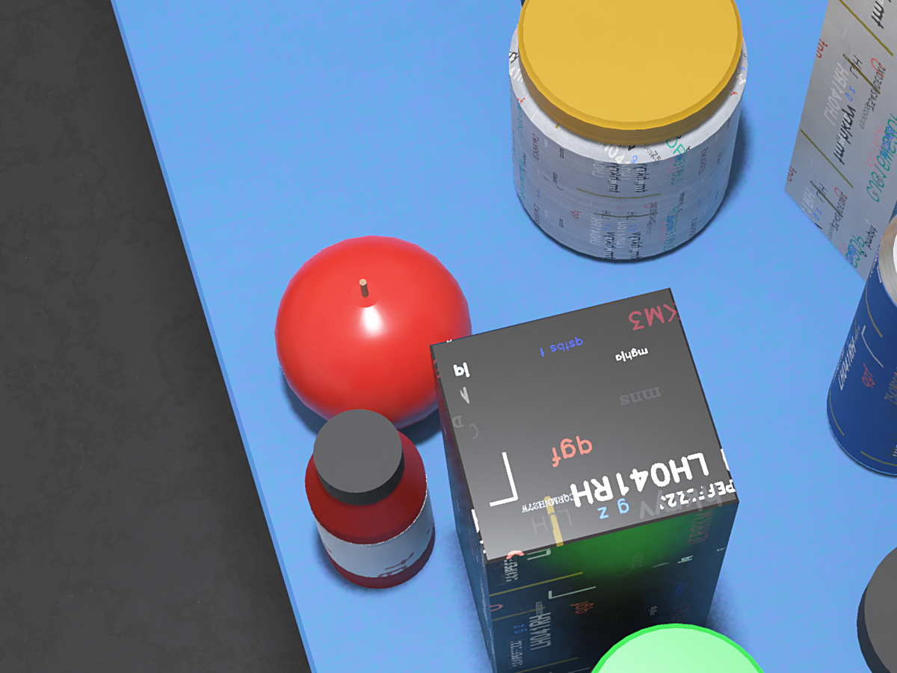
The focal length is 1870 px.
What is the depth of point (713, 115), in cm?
68.0
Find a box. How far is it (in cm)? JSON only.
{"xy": [583, 480], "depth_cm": 53.4}
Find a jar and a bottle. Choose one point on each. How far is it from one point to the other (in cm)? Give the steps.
Jar: at (625, 119), depth: about 66.3 cm
Bottle: at (370, 499), depth: about 63.2 cm
Gap across the image: about 15.9 cm
Depth gap = 66.3 - 63.2 = 3.1 cm
Distance = sqrt(gap across the image^2 + depth gap^2) = sqrt(15.9^2 + 3.1^2) = 16.2 cm
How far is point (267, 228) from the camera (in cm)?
76.9
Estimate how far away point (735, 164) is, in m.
0.770
